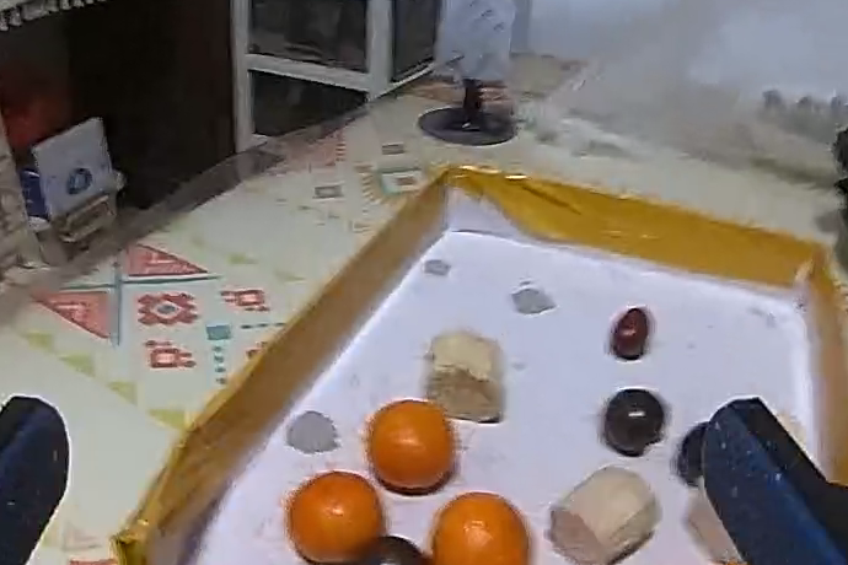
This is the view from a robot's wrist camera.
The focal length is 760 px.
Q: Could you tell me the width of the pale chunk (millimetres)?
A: Around 32 millimeters, I'd say.
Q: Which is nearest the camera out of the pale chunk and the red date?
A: The pale chunk is nearer the lens.
